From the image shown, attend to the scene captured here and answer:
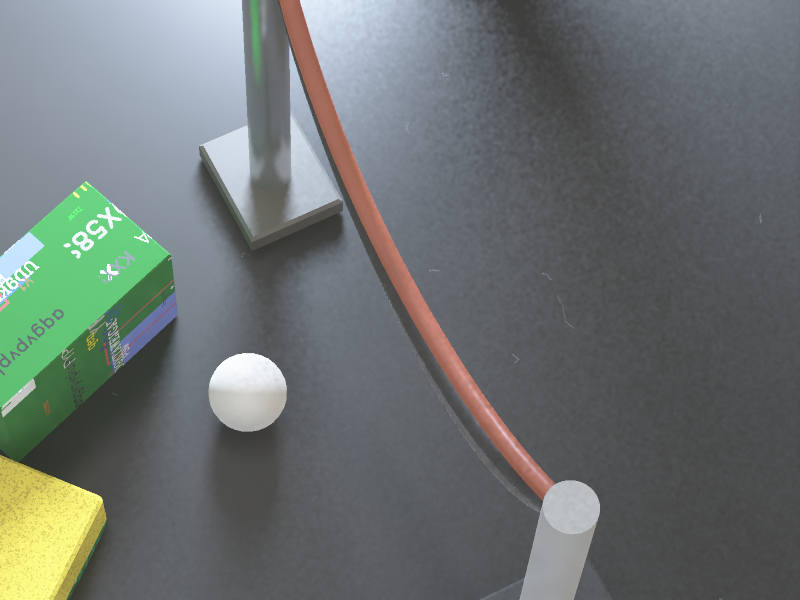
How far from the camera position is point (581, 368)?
1.380 meters

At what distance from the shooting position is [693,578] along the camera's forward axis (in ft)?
4.359

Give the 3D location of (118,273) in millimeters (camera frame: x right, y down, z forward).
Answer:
(-150, -14, 1310)

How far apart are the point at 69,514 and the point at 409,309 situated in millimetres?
222

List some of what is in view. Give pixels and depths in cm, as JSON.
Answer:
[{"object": "ball", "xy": [247, 392], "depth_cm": 132.2}]

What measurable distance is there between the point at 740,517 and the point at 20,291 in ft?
1.339

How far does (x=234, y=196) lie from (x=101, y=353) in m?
0.131

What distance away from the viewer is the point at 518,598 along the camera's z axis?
1305 mm

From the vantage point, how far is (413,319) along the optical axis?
3.996ft

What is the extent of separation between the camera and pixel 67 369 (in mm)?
1310

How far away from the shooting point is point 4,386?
4.200 feet

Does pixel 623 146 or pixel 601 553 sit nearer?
pixel 601 553

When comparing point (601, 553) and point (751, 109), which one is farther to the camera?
point (751, 109)

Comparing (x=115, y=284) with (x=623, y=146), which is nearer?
(x=115, y=284)

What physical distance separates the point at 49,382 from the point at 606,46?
0.402m

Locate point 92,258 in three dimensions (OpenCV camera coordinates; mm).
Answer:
(-164, -22, 1314)

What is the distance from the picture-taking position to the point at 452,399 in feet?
4.000

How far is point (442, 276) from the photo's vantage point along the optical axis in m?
1.402
